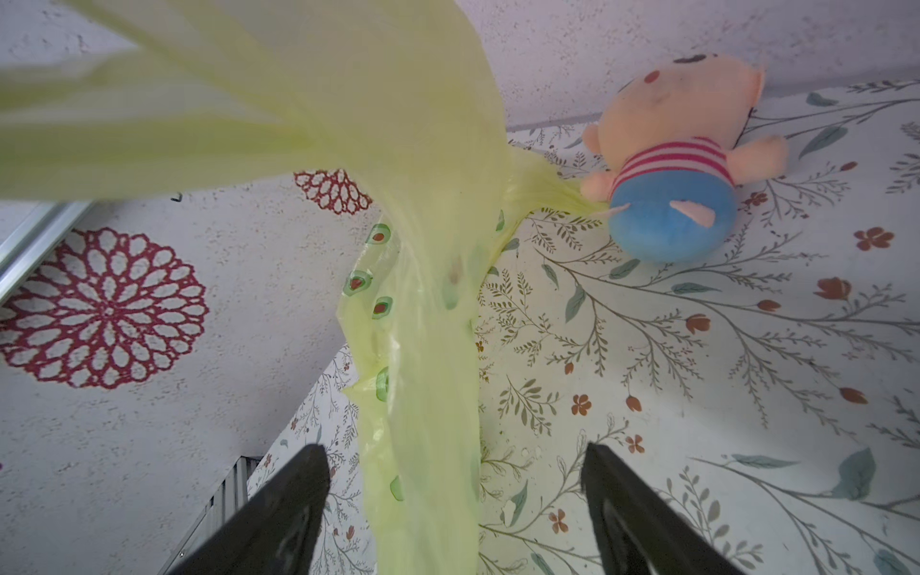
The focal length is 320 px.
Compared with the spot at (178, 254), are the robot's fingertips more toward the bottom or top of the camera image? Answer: bottom
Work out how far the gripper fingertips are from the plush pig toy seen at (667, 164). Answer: 0.254 m
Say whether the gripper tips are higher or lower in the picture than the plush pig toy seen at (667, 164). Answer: lower
